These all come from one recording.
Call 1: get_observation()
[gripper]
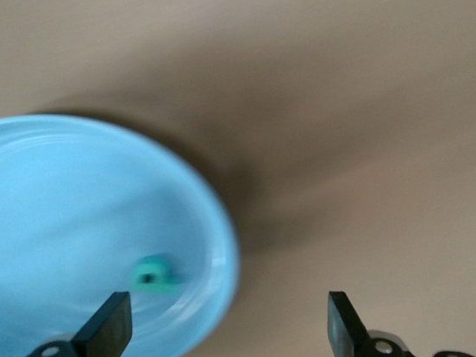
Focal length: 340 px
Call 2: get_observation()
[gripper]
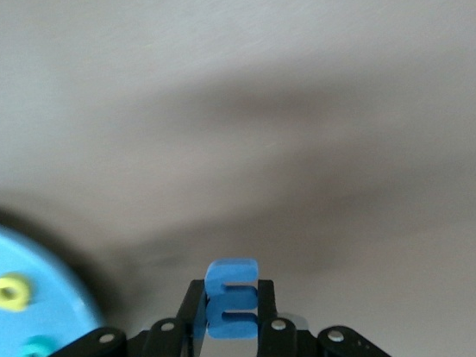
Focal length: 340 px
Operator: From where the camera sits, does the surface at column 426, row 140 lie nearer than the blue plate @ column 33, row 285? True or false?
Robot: true
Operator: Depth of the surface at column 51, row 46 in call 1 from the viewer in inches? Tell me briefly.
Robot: Roughly 7 inches from the viewpoint.
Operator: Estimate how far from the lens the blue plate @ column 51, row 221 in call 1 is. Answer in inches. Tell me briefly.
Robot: Around 8 inches.
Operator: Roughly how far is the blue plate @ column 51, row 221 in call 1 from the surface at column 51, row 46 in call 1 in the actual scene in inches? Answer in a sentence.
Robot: I get 4 inches.
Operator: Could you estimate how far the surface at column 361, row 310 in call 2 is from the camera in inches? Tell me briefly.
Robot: Looks like 9 inches.
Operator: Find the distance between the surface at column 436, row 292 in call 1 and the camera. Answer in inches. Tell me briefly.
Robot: 11 inches from the camera.
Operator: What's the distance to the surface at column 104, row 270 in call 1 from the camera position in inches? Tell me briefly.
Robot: Maybe 9 inches.
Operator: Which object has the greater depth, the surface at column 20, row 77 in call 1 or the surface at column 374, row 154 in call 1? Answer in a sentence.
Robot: The surface at column 374, row 154 in call 1, it's more distant.
